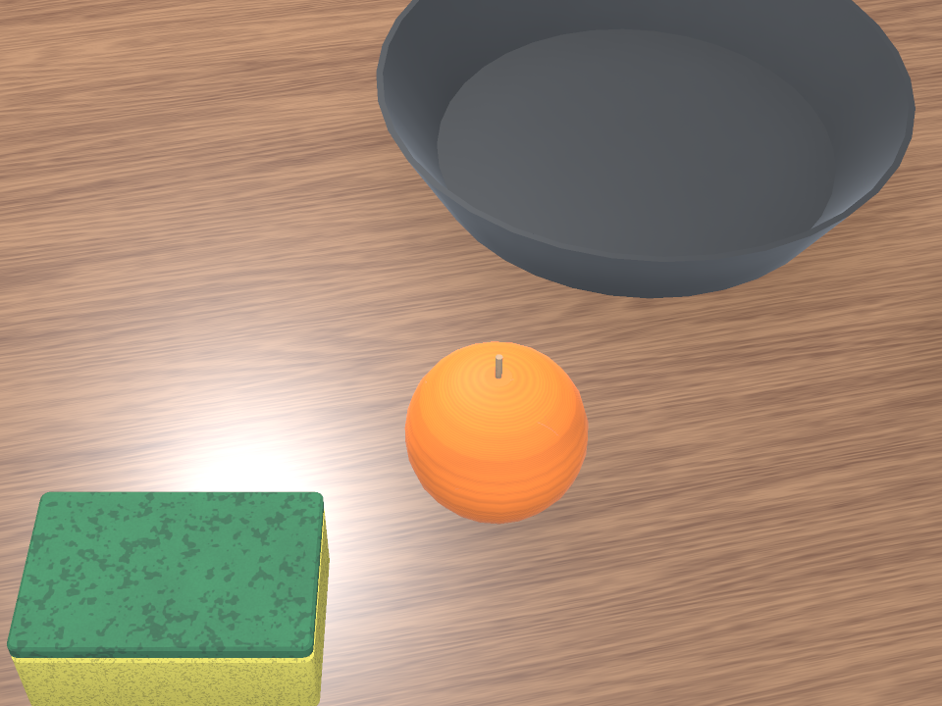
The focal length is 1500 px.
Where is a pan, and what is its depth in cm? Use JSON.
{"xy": [647, 130], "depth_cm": 71.2}
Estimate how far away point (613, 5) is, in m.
0.76
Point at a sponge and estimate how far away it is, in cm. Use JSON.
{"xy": [173, 599], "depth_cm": 49.1}
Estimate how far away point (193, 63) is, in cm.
75.0
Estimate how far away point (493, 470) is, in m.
0.52
